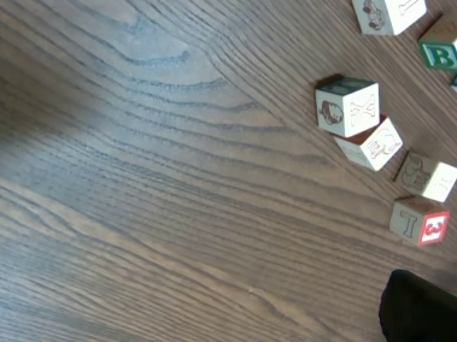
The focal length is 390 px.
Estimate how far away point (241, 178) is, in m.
0.289
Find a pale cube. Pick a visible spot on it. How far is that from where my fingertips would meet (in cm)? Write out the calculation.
Where the fingertips would meet: pixel (169, 291), depth ≈ 9.5 cm
Pale cube: pixel (349, 96), depth ≈ 26.3 cm
Forward = object depth - fingertip depth = 26.3 - 9.5 = 16.8 cm
Right of the fingertips ≈ 11.9 cm
Down from the fingertips ≈ -7.1 cm
Distance = √(forward² + right² + down²) = √(16.8² + 11.9² + (-7.1)²) = 21.8 cm
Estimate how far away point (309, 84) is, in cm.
28.6
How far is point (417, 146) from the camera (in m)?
0.348
